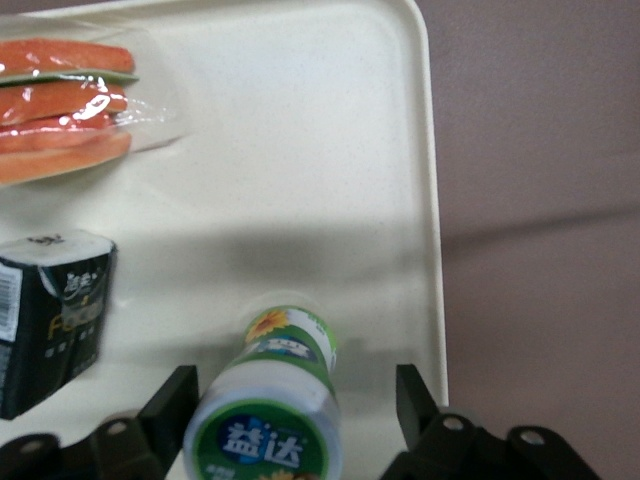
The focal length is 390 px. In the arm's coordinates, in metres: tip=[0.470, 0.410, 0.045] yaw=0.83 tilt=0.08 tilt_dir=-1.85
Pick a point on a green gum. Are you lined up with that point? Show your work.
Green gum: at (272, 409)
Going straight down, the gripper lands at: (300, 372)
Error right in the image: about -0.004 m
Error up in the image: about 0.006 m, after correcting for the viewing angle (in raw pixels, the point is below the landing spot)
Image right, in the arm's axes = (cos(yaw), sin(yaw)) = (cos(0.83), sin(0.83)) = (0.675, 0.738)
Image up, in the arm's axes = (-sin(yaw), cos(yaw)) = (-0.738, 0.675)
Move = error right * image right + error up * image up = -0.004 * (0.675, 0.738) + 0.006 * (-0.738, 0.675) = (-0.007, 0.001) m
Goal = tip + move = (0.470, 0.410) + (-0.007, 0.001) = (0.463, 0.411) m
Length of the move = sqrt((-0.007)^2 + 0.001^2) = 0.007 m
Lined up (within 0.02 m)? 0.007 < 0.02, so yes
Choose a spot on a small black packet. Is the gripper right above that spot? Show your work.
Small black packet: at (49, 319)
Going straight down, the gripper lands at: (300, 372)
Error right in the image: about -0.110 m
Error up in the image: about 0.020 m
Image right, in the arm's axes = (cos(yaw), sin(yaw)) = (cos(0.83), sin(0.83)) = (0.675, 0.738)
Image up, in the arm's axes = (-sin(yaw), cos(yaw)) = (-0.738, 0.675)
Move = error right * image right + error up * image up = -0.110 * (0.675, 0.738) + 0.020 * (-0.738, 0.675) = (-0.089, -0.068) m
Goal = tip + move = (0.470, 0.410) + (-0.089, -0.068) = (0.381, 0.342) m
Length of the move = sqrt((-0.089)^2 + (-0.068)^2) = 0.112 m
Lined up (within 0.02 m)? 0.112 >= 0.02, so no
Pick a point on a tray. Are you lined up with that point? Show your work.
Tray: at (331, 150)
Going straight down, the gripper lands at: (300, 372)
Error right in the image: about 0.011 m
Error up in the image: about 0.092 m
Image right, in the arm's axes = (cos(yaw), sin(yaw)) = (cos(0.83), sin(0.83)) = (0.675, 0.738)
Image up, in the arm's axes = (-sin(yaw), cos(yaw)) = (-0.738, 0.675)
Move = error right * image right + error up * image up = 0.011 * (0.675, 0.738) + 0.092 * (-0.738, 0.675) = (-0.060, 0.070) m
Goal = tip + move = (0.470, 0.410) + (-0.060, 0.070) = (0.410, 0.480) m
Length of the move = sqrt((-0.060)^2 + 0.070^2) = 0.092 m
Lined up (within 0.02 m)? 0.092 >= 0.02, so no
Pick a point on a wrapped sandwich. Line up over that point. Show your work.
Wrapped sandwich: at (65, 105)
Going straight down, the gripper lands at: (300, 372)
Error right in the image: about -0.094 m
Error up in the image: about 0.108 m
Image right, in the arm's axes = (cos(yaw), sin(yaw)) = (cos(0.83), sin(0.83)) = (0.675, 0.738)
Image up, in the arm's axes = (-sin(yaw), cos(yaw)) = (-0.738, 0.675)
Move = error right * image right + error up * image up = -0.094 * (0.675, 0.738) + 0.108 * (-0.738, 0.675) = (-0.143, 0.004) m
Goal = tip + move = (0.470, 0.410) + (-0.143, 0.004) = (0.327, 0.414) m
Length of the move = sqrt((-0.143)^2 + 0.004^2) = 0.143 m
Lined up to begin with (within 0.02 m)? 0.143 >= 0.02, so no
